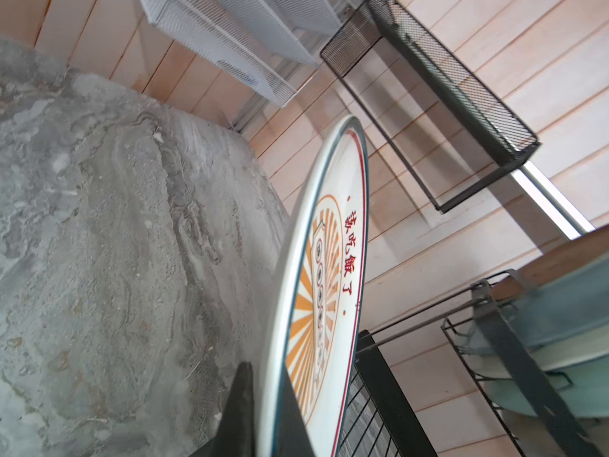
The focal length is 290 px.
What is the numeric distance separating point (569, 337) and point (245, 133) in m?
0.717

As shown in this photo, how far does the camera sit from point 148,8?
0.333 m

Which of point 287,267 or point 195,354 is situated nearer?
point 287,267

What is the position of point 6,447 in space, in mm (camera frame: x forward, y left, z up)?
(156, 186, -129)

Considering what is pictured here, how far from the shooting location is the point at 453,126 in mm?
569

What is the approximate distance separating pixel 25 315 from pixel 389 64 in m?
0.688

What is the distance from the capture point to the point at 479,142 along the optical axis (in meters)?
0.489

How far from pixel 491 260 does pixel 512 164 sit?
0.602 feet

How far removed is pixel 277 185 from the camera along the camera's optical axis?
0.722 meters

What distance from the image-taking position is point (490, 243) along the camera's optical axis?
21.61 inches

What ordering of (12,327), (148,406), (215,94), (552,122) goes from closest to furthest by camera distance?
(12,327) < (148,406) < (552,122) < (215,94)

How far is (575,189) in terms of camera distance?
0.508m

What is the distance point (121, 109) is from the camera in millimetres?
399

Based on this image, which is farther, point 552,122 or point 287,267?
point 552,122

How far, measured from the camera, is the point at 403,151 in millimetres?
605

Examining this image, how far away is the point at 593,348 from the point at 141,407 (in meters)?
0.320

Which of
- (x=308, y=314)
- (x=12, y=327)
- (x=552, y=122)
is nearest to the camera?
(x=308, y=314)

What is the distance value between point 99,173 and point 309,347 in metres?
0.321

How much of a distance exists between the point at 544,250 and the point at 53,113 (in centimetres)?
72.9

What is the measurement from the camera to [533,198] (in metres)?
0.485

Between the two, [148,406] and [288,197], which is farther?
[288,197]

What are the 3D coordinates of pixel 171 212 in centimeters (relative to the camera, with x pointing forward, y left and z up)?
(37.1, 18.7, 2.1)

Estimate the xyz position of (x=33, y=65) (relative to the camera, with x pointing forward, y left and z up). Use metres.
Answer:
(0.307, 0.350, 0.198)
